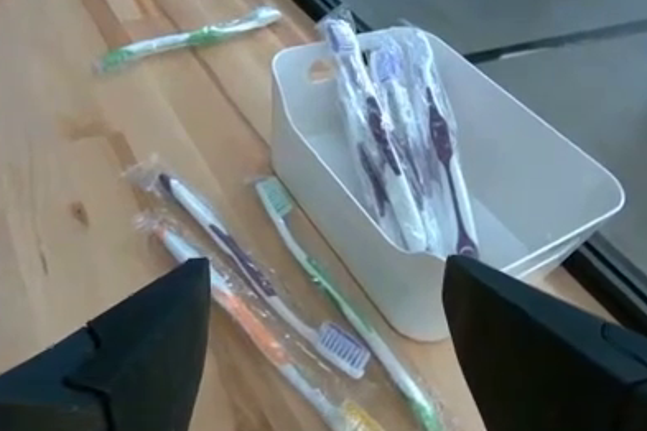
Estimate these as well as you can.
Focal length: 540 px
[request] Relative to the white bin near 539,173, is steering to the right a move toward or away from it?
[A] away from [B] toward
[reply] B
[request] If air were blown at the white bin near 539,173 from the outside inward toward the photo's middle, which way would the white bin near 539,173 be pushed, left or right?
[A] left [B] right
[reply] A
